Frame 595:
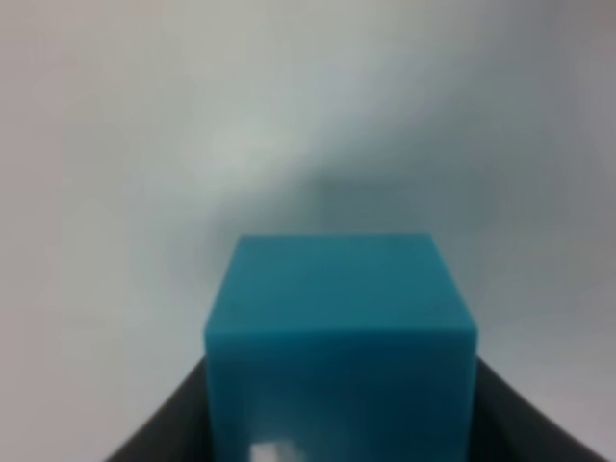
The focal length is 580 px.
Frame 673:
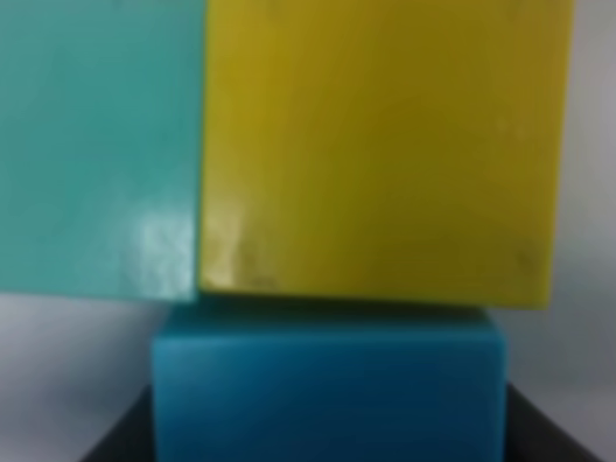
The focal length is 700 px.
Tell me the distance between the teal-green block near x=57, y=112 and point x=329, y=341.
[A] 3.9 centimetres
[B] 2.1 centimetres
A

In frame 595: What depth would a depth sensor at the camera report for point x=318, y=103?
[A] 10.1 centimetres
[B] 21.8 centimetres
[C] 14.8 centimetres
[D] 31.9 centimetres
C

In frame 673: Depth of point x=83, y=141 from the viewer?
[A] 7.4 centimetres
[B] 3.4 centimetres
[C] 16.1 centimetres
A

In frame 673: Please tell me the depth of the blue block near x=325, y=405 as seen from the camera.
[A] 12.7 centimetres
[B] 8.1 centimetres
B

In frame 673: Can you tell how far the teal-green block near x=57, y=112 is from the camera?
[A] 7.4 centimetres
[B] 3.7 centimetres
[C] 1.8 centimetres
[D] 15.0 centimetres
A

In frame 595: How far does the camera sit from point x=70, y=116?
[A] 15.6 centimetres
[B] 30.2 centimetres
A

